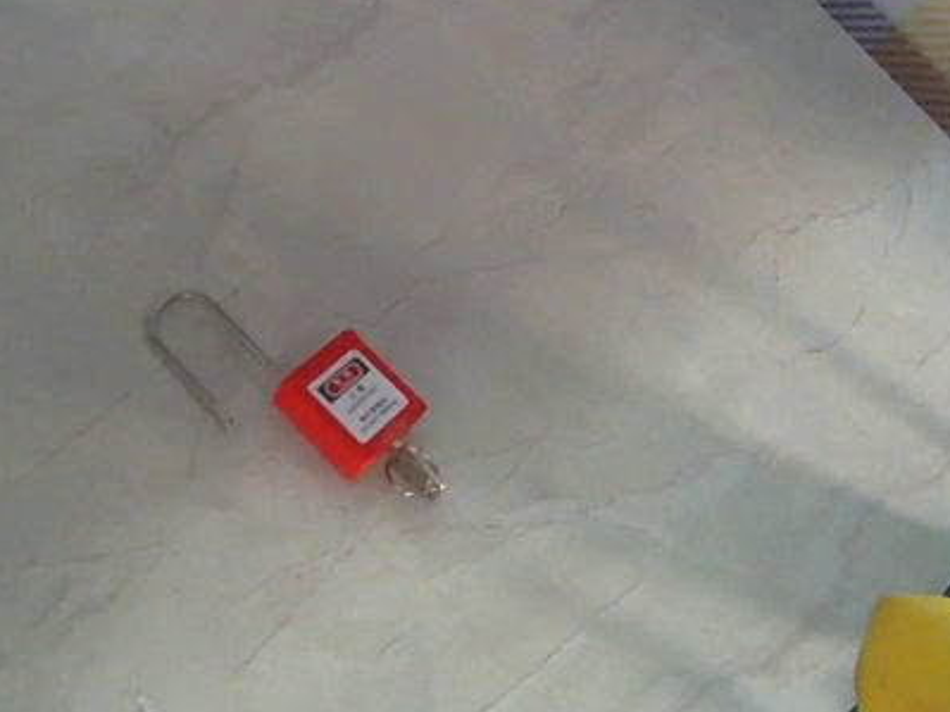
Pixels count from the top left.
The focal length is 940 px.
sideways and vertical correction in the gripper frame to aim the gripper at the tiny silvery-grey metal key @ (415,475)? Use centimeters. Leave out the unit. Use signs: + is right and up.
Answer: [1, -15]
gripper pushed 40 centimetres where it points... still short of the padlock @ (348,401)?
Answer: No.
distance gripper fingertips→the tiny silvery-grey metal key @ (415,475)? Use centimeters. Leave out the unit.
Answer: 27
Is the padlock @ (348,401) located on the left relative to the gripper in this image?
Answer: Yes.
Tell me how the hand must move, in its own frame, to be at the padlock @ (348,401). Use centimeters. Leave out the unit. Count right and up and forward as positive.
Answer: [-1, -12, 23]
